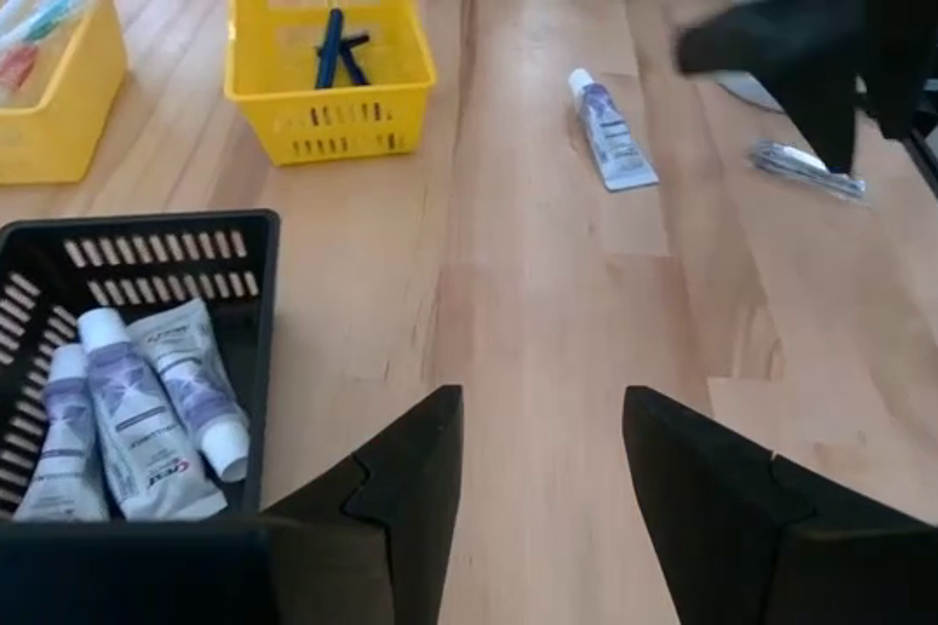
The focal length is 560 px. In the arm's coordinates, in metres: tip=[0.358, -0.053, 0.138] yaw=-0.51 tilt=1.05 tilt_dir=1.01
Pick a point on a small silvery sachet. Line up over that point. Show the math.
Small silvery sachet: pixel (799, 165)
Going straight down, the gripper lands at: (490, 598)
Error right in the picture ≈ 0.207 m
Error up in the picture ≈ 0.267 m
Picture right, in the arm's axes = (cos(yaw), sin(yaw)) = (cos(-0.51), sin(-0.51)) = (0.873, -0.488)
Picture up, in the arm's axes = (-sin(yaw), cos(yaw)) = (0.488, 0.873)
Move = error right × picture right + error up × picture up = 0.207 × (0.873, -0.488) + 0.267 × (0.488, 0.873) = (0.311, 0.132) m
New position = tip + move = (0.358, -0.053) + (0.311, 0.132) = (0.669, 0.079) m
Length of the move = √(0.311² + 0.132²) = 0.338 m
Already lined up (within 0.02 m)? 0.338 ≥ 0.02, so no
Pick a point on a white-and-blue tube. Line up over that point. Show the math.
White-and-blue tube: pixel (610, 134)
Going straight down, the gripper lands at: (490, 598)
Error right in the picture ≈ 0.075 m
Error up in the picture ≈ 0.274 m
Picture right, in the arm's axes = (cos(yaw), sin(yaw)) = (cos(-0.51), sin(-0.51)) = (0.873, -0.488)
Picture up, in the arm's axes = (-sin(yaw), cos(yaw)) = (0.488, 0.873)
Move = error right × picture right + error up × picture up = 0.075 × (0.873, -0.488) + 0.274 × (0.488, 0.873) = (0.199, 0.203) m
New position = tip + move = (0.358, -0.053) + (0.199, 0.203) = (0.557, 0.150) m
Length of the move = √(0.199² + 0.203²) = 0.284 m
Already lined up (within 0.02 m)? 0.284 ≥ 0.02, so no
